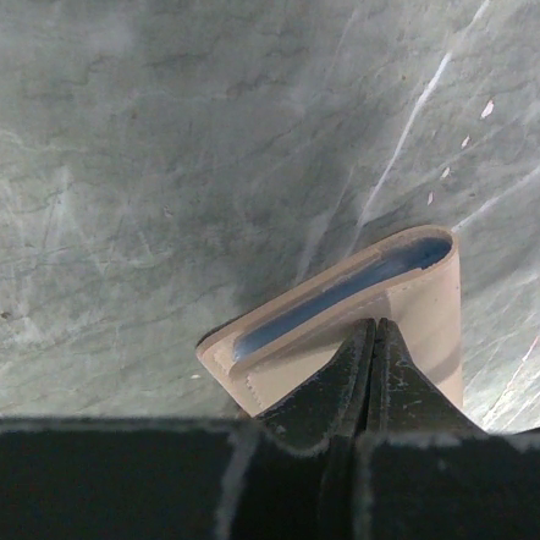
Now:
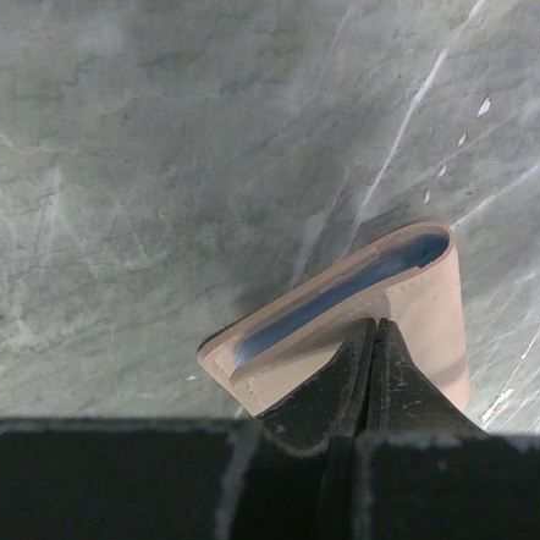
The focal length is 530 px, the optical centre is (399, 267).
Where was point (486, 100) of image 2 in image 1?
[490, 103]
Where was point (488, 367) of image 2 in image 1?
[489, 368]
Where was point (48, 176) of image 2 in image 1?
[56, 174]
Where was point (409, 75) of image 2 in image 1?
[414, 77]
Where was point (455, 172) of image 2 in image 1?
[458, 174]
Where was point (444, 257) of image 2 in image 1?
[446, 259]
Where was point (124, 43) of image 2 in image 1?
[133, 43]
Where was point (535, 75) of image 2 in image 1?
[538, 77]
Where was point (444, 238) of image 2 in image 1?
[446, 242]
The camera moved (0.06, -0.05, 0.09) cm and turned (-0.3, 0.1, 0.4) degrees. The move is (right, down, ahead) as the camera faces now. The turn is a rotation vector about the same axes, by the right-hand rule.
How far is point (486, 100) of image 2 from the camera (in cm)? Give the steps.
Same point in image 1: (490, 103)
Lens distortion: small
Without the rotation = (490, 103) rotated by (0.3, -0.1, -0.4) degrees = (488, 99)
Shift in x = 488 - 486 = 2 px, too small to triangulate
Depth ≈ 14.2 cm
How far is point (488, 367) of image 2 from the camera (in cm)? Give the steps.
Same point in image 1: (489, 368)
Lens distortion: small
Without the rotation = (489, 368) rotated by (0.3, -0.1, -0.4) degrees = (489, 364)
Shift in y = 364 - 367 = -3 px, too small to triangulate
Depth ≈ 27.5 cm
